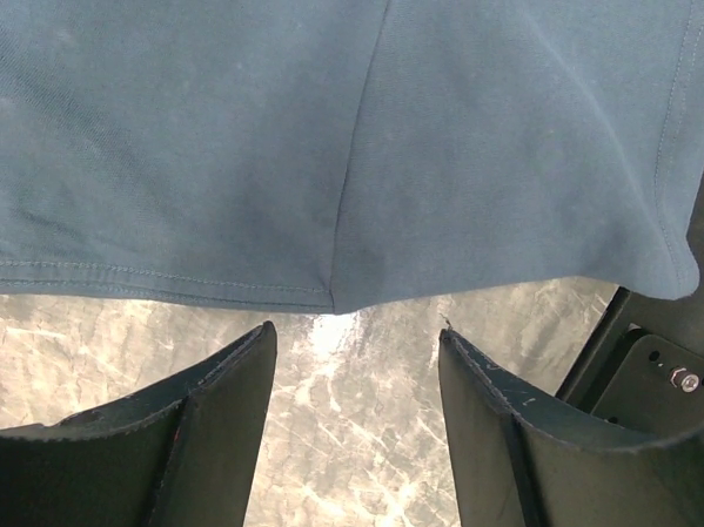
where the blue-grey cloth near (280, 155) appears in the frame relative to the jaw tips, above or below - Above.
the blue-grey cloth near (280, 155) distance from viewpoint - 18 centimeters.
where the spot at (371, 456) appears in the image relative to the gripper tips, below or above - Below.
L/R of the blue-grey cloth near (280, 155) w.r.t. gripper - Left.
